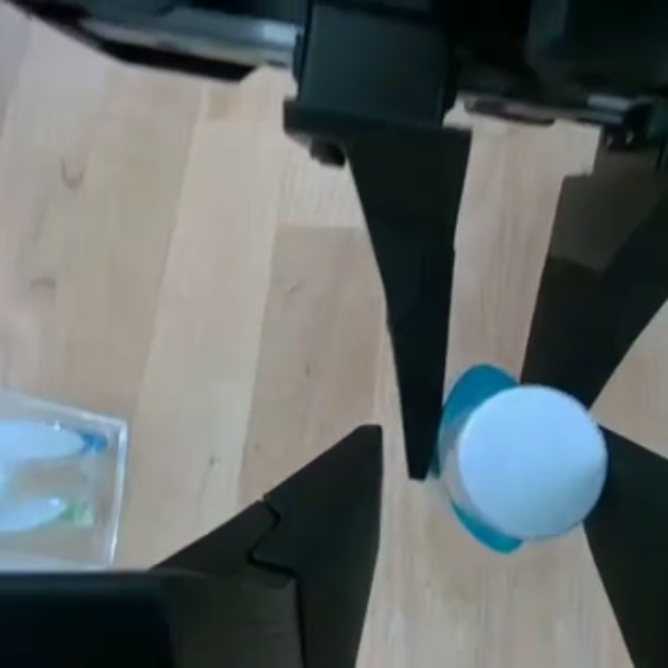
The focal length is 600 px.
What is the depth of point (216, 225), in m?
0.256
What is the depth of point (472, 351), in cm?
23.4
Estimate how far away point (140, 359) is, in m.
0.243
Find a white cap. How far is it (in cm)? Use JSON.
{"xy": [529, 455], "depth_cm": 8.6}
